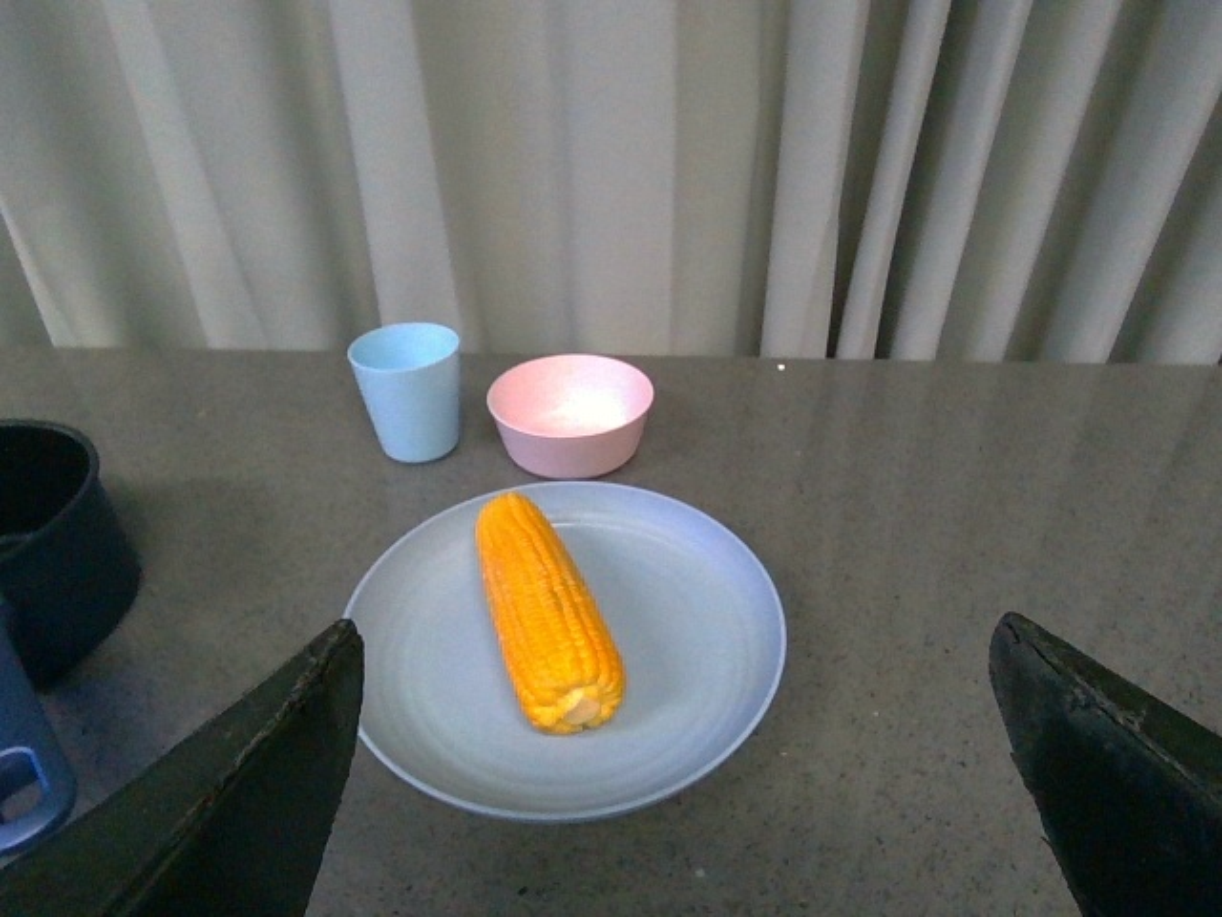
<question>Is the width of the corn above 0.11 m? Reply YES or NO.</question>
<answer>NO.</answer>
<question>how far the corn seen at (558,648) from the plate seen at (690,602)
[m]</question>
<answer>0.107 m.</answer>
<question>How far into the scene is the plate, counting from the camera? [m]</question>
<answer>0.428 m.</answer>
